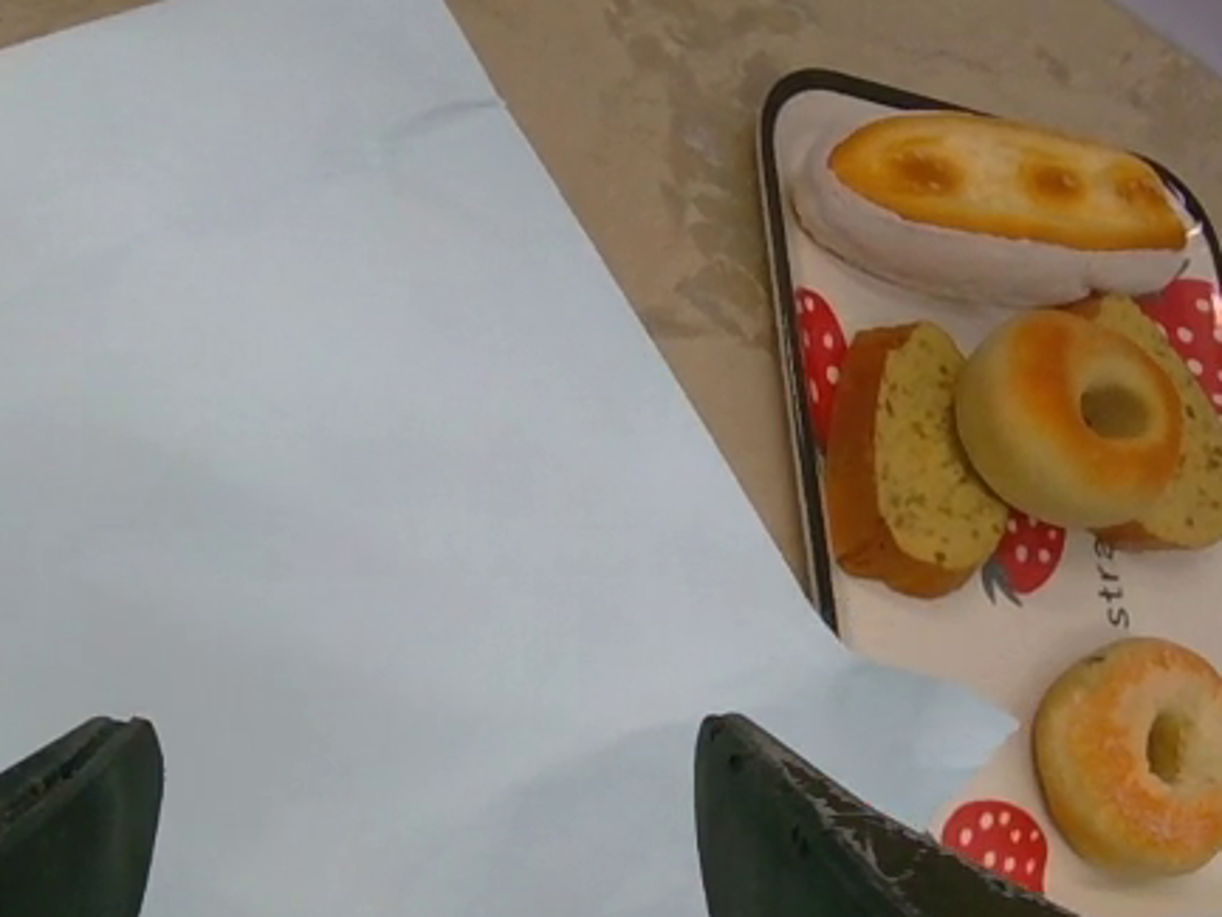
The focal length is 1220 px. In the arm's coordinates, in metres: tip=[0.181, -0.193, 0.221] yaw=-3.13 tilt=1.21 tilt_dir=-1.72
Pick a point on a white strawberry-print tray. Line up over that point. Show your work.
White strawberry-print tray: at (1068, 593)
Going straight down, the gripper lands at: (228, 823)
Gap right in the picture ≈ 0.355 m
Gap up in the picture ≈ 0.117 m
Picture right, in the arm's axes = (cos(yaw), sin(yaw)) = (cos(-3.13), sin(-3.13)) = (-1.000, -0.012)
Picture up, in the arm's axes = (-sin(yaw), cos(yaw)) = (0.012, -1.000)
Move = gap right · picture right + gap up · picture up = 0.355 · (-1.000, -0.012) + 0.117 · (0.012, -1.000) = (-0.354, -0.121) m
Target = tip + move = (0.181, -0.193) + (-0.354, -0.121) = (-0.173, -0.314) m
Length of the move = √((-0.354)² + (-0.121)²) = 0.374 m
Lined up to begin with (within 0.02 m)? 0.374 ≥ 0.02, so no
